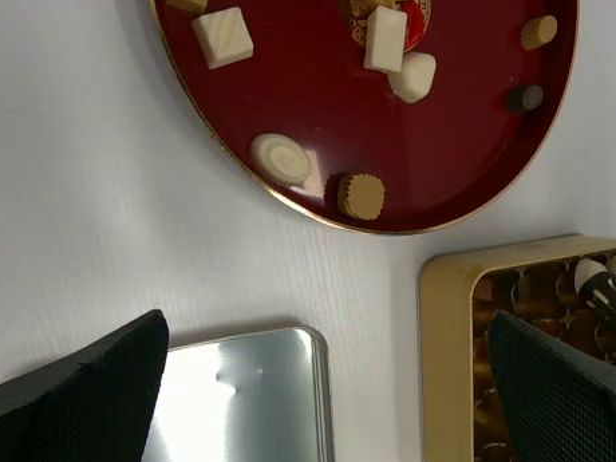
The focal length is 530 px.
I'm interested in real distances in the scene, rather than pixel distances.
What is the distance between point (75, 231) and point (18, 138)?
0.173 ft

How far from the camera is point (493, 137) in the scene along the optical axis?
0.385 m

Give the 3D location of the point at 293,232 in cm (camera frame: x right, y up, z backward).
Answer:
(-0.8, -0.1, -33.4)

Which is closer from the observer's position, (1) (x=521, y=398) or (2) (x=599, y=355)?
(1) (x=521, y=398)

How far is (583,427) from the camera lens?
9.0 cm

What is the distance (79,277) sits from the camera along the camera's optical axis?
0.943 feet

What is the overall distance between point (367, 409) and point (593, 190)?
269 mm

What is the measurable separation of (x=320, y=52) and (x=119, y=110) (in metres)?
0.124

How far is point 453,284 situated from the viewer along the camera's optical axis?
341mm

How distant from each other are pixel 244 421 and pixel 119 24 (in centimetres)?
24.0

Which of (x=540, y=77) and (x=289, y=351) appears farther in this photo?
(x=540, y=77)

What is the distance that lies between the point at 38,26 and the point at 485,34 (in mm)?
284

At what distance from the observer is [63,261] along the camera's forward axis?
0.284 meters

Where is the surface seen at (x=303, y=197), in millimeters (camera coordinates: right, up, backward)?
(-2, 20, -327)

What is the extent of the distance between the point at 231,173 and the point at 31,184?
0.104 metres

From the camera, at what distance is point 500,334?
136 millimetres

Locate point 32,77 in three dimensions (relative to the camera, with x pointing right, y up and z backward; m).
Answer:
(-0.137, 0.076, -0.272)

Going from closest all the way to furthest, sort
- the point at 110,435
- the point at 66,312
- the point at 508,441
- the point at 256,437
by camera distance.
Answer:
the point at 110,435 → the point at 66,312 → the point at 256,437 → the point at 508,441

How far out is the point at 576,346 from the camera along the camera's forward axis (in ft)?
1.269

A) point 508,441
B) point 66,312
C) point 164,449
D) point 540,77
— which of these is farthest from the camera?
point 540,77

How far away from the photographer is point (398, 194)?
35.7cm

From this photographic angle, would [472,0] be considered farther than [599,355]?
No

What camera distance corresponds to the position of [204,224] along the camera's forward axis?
1.022 feet
